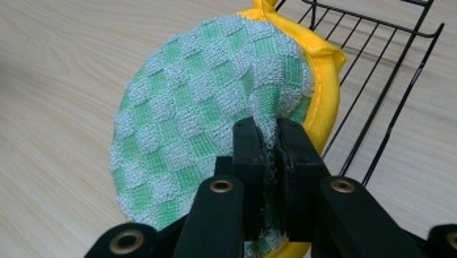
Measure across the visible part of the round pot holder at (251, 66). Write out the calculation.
Actual span ~ 12.6 cm
Opposite edges: (111, 171), (326, 42)
Span in the image = sqrt((326 - 111)**2 + (171 - 42)**2) = 251 px
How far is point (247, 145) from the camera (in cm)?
8.5
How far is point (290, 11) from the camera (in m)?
0.361
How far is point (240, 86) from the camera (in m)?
0.118
